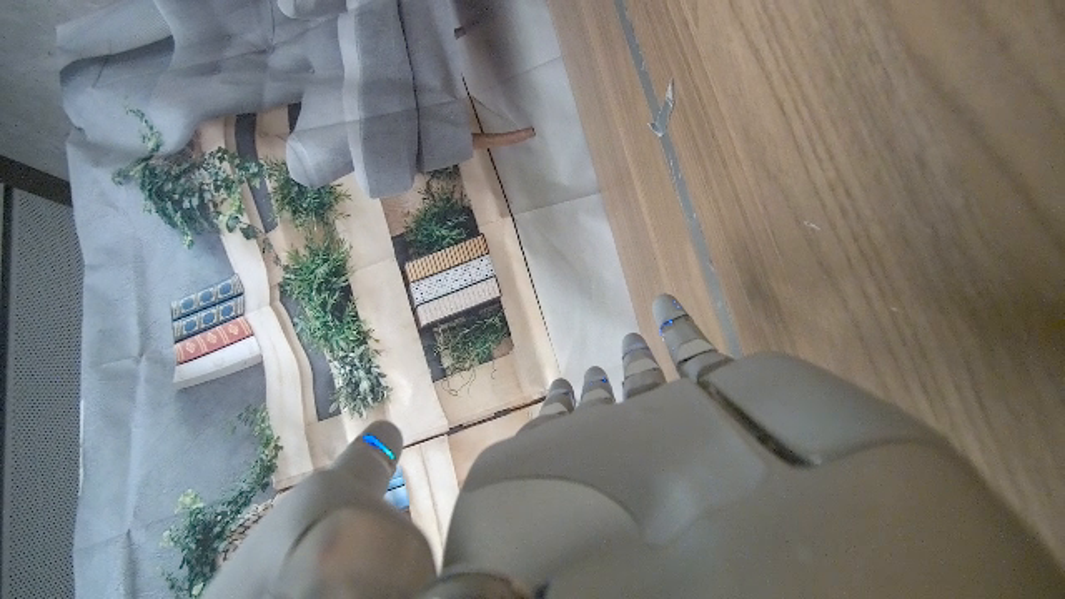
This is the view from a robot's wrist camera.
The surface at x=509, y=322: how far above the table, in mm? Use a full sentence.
Measured up from the table, the surface at x=509, y=322 is at 175 mm.
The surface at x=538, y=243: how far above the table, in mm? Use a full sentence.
The surface at x=538, y=243 is 108 mm above the table.
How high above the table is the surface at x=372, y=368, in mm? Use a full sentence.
Measured up from the table, the surface at x=372, y=368 is at 387 mm.
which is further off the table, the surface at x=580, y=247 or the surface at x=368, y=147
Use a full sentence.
The one that's higher is the surface at x=368, y=147.
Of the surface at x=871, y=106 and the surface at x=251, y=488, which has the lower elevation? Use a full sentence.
The one that's lower is the surface at x=871, y=106.
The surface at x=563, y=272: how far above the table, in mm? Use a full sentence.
The surface at x=563, y=272 is 83 mm above the table.
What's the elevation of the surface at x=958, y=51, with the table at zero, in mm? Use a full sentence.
Relative to the table, the height of the surface at x=958, y=51 is 0 mm.
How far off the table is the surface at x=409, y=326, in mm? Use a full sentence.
The surface at x=409, y=326 is 317 mm above the table.
